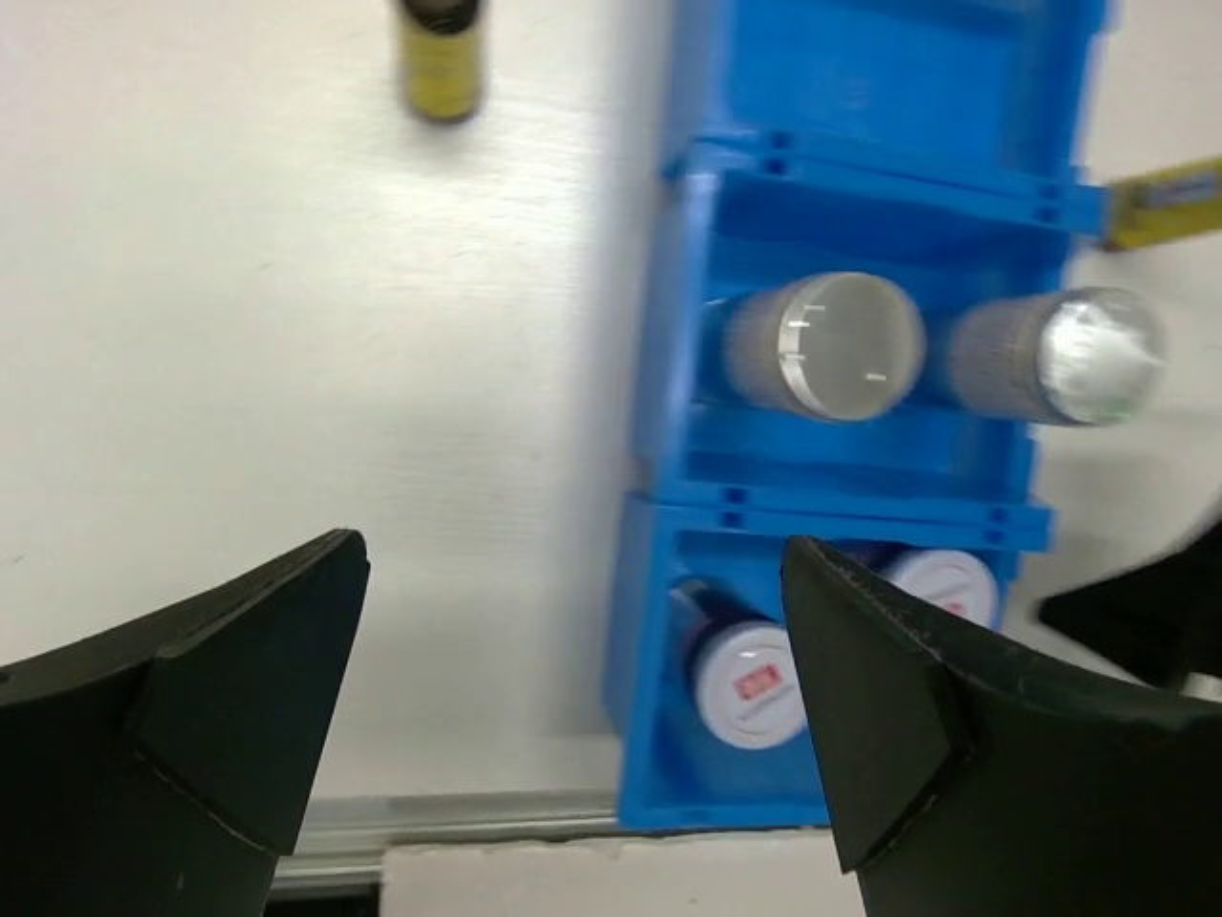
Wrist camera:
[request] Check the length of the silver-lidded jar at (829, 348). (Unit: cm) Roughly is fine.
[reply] Approximately 8 centimeters.
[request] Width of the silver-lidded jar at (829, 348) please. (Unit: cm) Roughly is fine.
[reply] Close to 5 centimeters.
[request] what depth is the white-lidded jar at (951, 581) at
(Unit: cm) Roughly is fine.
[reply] 37 centimeters.
